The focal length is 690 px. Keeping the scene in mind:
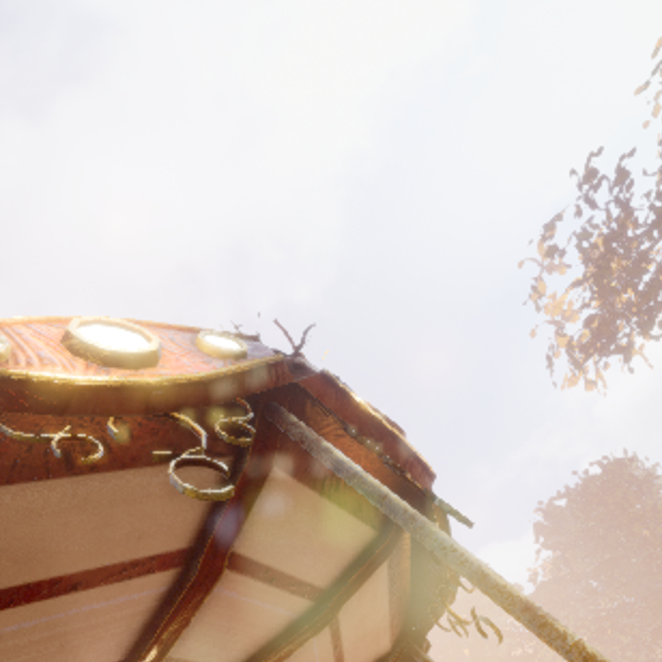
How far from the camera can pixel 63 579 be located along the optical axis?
115 inches

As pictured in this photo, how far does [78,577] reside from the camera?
9.80ft

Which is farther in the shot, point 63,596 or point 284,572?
point 284,572

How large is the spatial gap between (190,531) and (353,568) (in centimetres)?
167

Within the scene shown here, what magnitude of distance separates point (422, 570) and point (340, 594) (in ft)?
4.02

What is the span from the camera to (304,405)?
3873 mm

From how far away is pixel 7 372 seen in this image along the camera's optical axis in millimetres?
2290

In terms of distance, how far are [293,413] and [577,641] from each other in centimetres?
187

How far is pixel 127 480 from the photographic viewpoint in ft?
9.88

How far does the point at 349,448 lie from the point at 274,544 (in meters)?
0.79

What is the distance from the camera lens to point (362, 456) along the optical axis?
14.7 ft

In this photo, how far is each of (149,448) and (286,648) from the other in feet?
7.37

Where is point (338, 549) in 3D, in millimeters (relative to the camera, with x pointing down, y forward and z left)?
(1484, 4491, -41)

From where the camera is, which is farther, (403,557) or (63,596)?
(403,557)

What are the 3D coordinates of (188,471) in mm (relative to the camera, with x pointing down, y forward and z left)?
(702, 3253, 709)

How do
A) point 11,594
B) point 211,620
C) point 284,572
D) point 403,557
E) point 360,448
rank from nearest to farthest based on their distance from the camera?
point 11,594 < point 211,620 < point 284,572 < point 360,448 < point 403,557

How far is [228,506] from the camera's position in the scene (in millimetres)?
3454

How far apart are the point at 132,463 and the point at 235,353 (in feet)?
2.26

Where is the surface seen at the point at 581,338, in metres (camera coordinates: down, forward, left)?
(0.98, 47.17, -15.77)

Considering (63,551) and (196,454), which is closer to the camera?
(196,454)

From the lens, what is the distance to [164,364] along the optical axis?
283cm

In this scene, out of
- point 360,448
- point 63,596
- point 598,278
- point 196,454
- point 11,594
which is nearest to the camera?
point 196,454

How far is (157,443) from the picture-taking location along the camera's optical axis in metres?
3.10
